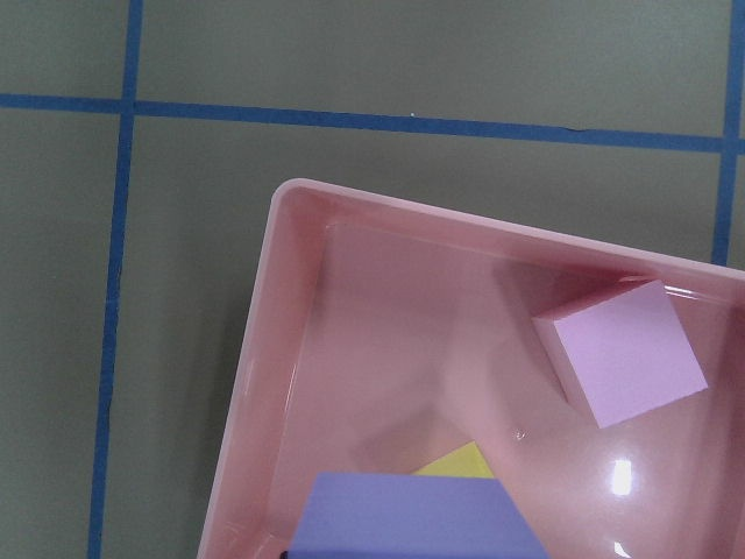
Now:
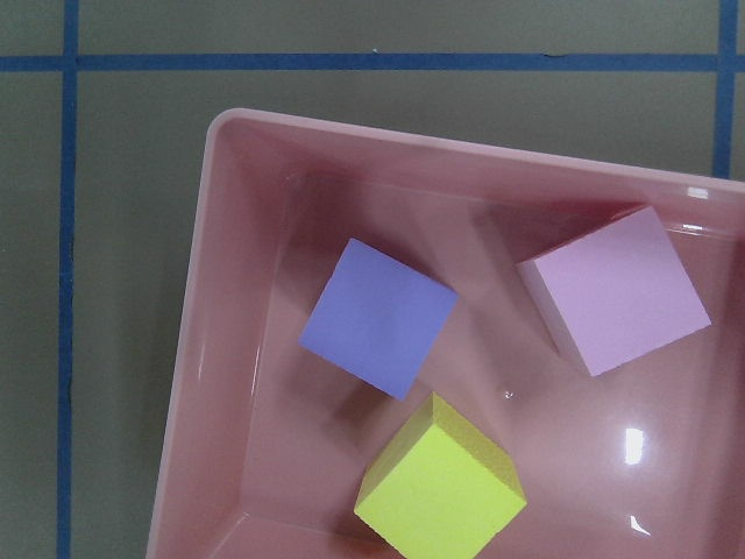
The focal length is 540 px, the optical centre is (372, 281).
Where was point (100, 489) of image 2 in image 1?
[132, 504]
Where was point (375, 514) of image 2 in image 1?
hidden
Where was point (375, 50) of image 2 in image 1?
[412, 114]
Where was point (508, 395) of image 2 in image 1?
[519, 436]
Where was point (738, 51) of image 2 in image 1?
[740, 136]
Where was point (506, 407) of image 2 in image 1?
[517, 446]
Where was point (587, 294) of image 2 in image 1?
[598, 354]
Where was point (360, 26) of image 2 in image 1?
[399, 91]
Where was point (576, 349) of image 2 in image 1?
[587, 403]
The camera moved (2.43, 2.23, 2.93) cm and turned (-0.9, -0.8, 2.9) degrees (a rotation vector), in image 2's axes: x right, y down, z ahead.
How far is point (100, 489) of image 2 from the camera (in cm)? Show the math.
Match in image 1: (132, 504)
Lens distortion: small
Without the rotation = (132, 504) rotated by (0.9, 0.8, -2.9) degrees = (154, 504)
Shift in x = 154 - 100 = 54 px
Pixels from centre = 154 - 372 = -218 px
Depth = (focal length * move right - pixels from centre * move ahead) / shift = (540 * 2.43 - (-218) * 2.93) / 54 = (1312.2 - (-638.74)) / 54 = 1950.94 / 54 = 36.1 cm
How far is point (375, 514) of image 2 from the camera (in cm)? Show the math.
Match in image 1: hidden, so can't triangulate
Depth: about 27.5 cm
